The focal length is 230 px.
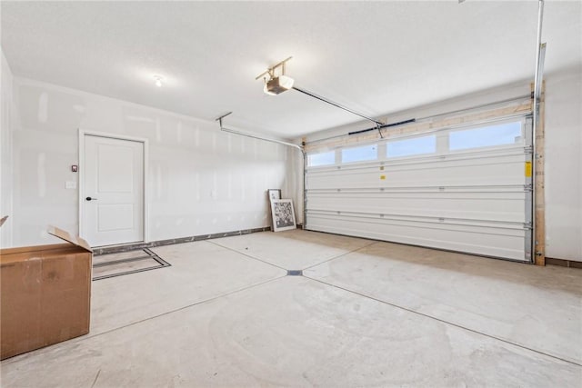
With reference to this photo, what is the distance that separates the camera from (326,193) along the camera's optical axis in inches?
249

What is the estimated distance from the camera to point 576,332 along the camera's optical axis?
70.5 inches

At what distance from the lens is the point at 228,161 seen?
18.8ft

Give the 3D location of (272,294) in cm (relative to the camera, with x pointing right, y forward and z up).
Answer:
(-19, 243, -106)

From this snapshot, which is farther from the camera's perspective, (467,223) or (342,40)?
(467,223)

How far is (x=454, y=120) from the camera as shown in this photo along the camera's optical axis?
4199 mm

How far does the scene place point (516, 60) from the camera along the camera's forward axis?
2.98 m

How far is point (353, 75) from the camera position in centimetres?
336

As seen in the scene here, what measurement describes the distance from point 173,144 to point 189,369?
14.5 feet

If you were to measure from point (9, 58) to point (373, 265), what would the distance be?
17.9 feet

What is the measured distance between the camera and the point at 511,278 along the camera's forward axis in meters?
2.90

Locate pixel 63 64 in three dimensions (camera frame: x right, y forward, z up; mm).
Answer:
(-2967, 3027, 1694)

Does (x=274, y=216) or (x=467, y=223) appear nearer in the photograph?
(x=467, y=223)

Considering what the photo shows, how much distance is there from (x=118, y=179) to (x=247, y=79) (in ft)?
9.81

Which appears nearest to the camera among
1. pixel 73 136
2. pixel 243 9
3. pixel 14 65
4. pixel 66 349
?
pixel 66 349

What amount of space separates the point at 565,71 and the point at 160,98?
623 centimetres

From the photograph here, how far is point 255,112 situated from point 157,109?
1.94 m

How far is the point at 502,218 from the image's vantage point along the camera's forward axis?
374 centimetres

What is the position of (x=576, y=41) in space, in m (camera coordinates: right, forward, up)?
(3.25, 2.64, 1.73)

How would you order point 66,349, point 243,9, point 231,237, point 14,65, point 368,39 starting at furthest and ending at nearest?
point 231,237
point 14,65
point 368,39
point 243,9
point 66,349

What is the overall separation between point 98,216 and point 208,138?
2.57 metres

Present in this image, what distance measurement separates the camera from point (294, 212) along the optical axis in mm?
7129

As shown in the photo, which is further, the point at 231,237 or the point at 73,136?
the point at 231,237
